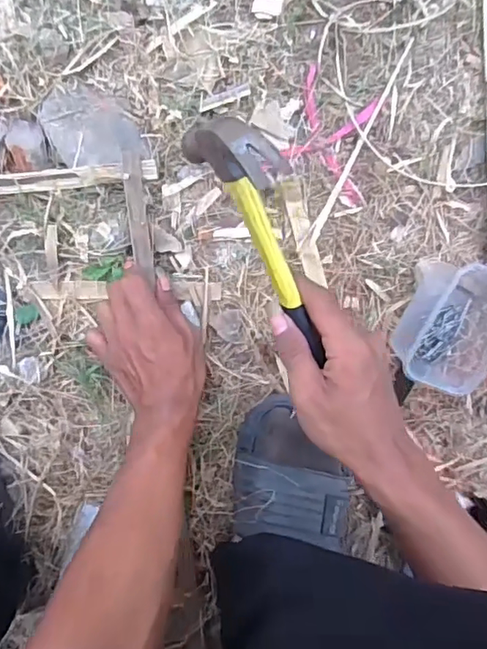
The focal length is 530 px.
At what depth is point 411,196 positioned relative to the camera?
473mm

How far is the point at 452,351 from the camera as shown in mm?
502

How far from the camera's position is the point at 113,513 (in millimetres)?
342

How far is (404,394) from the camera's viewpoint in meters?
0.51

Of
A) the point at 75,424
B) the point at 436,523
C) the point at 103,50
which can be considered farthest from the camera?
the point at 75,424

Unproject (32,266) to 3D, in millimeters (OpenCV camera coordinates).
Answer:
(-190, -52, 459)

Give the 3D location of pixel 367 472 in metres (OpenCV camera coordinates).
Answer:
(0.080, 0.096, 0.347)

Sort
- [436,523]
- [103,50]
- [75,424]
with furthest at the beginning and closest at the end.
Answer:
1. [75,424]
2. [103,50]
3. [436,523]

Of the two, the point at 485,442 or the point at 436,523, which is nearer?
the point at 436,523

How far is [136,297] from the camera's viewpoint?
420 mm

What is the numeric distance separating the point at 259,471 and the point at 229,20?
387 millimetres

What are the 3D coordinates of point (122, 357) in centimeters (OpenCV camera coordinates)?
(-10.3, 2.8, 43.9)

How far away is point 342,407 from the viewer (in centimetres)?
34.2

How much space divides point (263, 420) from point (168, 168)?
0.778 ft

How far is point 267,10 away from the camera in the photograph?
440mm

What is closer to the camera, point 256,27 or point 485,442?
point 256,27

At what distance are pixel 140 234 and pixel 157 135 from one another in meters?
0.09

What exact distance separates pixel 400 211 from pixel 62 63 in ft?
1.05

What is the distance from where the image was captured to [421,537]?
33.8 cm

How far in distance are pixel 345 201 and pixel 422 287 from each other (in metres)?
0.10

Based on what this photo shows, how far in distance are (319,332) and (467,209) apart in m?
0.22

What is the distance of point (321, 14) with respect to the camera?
445 millimetres

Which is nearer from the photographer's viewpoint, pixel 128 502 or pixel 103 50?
pixel 128 502
